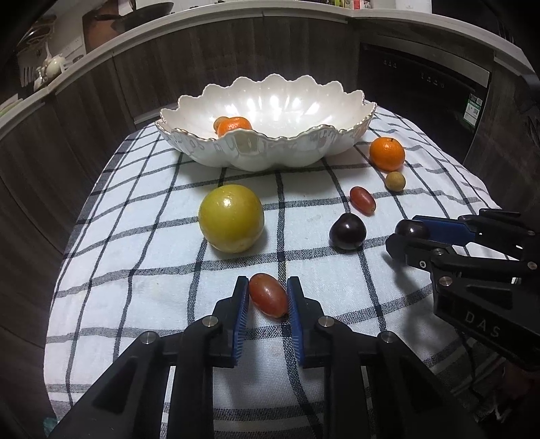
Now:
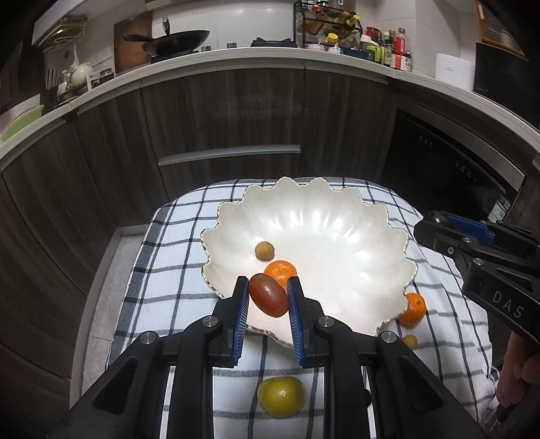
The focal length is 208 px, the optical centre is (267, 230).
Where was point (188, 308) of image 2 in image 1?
[145, 180]
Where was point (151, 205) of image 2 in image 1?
hidden
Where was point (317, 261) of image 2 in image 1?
[276, 127]
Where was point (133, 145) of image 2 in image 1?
[109, 110]
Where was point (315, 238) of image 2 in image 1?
[274, 117]
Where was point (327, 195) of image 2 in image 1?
[283, 84]
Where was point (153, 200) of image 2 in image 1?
hidden
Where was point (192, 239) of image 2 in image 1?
[158, 139]
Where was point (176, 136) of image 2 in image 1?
[148, 93]
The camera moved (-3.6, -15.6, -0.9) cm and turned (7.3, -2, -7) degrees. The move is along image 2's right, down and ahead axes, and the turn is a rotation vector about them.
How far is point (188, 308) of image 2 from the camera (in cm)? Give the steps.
Same point in image 1: (145, 180)
Lens distortion: too large to triangulate
Estimated depth: about 24.9 cm
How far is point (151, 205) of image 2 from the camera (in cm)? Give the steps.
Same point in image 1: hidden, so can't triangulate
Estimated depth: about 87.4 cm
